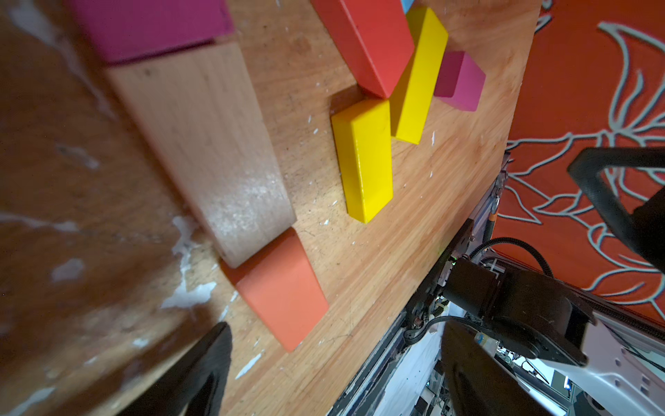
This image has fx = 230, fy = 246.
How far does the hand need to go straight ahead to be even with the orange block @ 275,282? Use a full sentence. Measured along the approach axis, the fingertips are short of the orange block @ 275,282 by 10 millimetres.
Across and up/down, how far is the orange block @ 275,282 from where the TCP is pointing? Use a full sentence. The end effector points straight at the orange block @ 275,282 after shifting 25 millimetres to the left and 16 millimetres up.
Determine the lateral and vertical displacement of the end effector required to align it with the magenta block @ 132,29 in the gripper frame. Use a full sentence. To face the magenta block @ 132,29 head-on, the hand should translate 42 millimetres to the left and 96 millimetres up.
